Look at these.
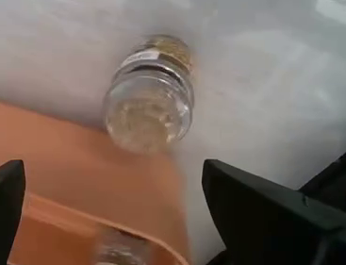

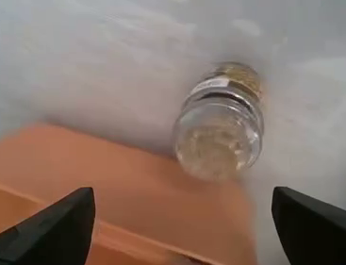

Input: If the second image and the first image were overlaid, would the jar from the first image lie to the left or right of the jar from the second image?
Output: left
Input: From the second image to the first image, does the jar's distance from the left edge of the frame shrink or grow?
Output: shrink
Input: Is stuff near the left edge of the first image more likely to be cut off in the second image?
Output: no
